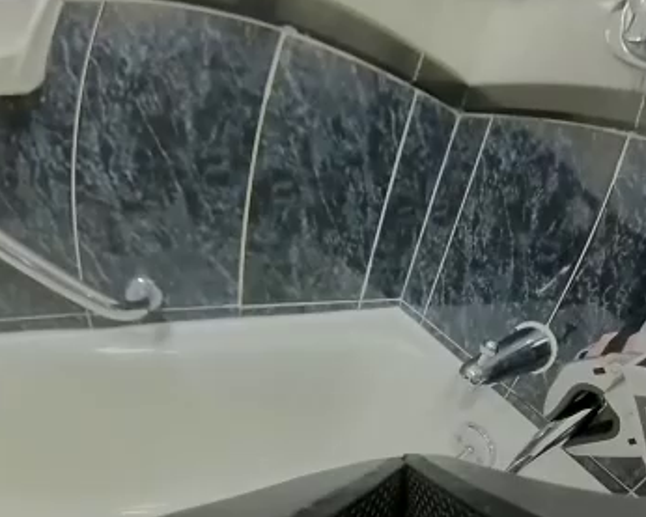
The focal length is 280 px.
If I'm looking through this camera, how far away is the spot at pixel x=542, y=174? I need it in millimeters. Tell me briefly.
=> About 329 millimetres from the camera.
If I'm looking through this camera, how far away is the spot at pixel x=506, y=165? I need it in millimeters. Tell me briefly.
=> About 387 millimetres from the camera.
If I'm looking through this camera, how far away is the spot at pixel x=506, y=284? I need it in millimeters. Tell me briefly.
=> About 369 millimetres from the camera.
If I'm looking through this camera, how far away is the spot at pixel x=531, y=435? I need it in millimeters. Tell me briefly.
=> About 281 millimetres from the camera.
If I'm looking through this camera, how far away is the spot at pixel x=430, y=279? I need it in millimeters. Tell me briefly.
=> About 529 millimetres from the camera.
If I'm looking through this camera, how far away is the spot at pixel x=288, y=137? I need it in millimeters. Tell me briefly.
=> About 407 millimetres from the camera.
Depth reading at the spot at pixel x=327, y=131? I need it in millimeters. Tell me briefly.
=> I'd say 423 millimetres.
